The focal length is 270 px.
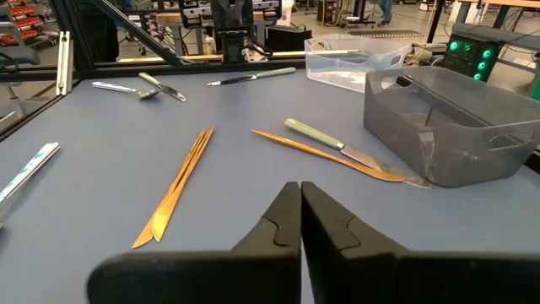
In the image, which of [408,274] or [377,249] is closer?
[408,274]

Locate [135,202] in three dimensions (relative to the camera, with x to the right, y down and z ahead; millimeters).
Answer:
(-145, 56, 298)

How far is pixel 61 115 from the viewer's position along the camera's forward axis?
49.2 centimetres

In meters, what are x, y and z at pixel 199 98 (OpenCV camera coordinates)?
(-0.137, -0.106, 0.549)

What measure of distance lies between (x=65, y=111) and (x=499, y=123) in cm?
70.1

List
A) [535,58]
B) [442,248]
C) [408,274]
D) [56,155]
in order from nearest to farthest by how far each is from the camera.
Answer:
[408,274], [442,248], [56,155], [535,58]

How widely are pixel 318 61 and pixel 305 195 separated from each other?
1.879ft

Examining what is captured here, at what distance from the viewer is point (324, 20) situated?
5.133m

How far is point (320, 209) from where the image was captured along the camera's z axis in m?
0.079

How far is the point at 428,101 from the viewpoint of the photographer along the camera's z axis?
45.2 centimetres

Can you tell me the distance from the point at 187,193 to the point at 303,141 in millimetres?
182

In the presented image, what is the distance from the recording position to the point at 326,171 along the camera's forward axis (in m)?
0.340

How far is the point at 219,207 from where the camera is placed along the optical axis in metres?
0.290

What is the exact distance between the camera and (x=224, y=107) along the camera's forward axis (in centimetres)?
50.6

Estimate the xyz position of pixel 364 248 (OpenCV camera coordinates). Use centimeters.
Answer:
(2.1, 2.1, 5.9)

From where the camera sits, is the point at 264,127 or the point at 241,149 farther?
the point at 264,127

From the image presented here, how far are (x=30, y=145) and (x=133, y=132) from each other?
0.472 ft

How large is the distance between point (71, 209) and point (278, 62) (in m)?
0.546

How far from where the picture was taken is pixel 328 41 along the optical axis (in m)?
0.680

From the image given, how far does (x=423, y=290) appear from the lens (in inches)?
1.42

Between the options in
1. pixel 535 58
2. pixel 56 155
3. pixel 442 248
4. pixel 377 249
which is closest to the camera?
pixel 377 249

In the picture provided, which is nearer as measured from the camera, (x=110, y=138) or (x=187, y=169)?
(x=187, y=169)

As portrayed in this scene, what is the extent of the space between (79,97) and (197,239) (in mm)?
490
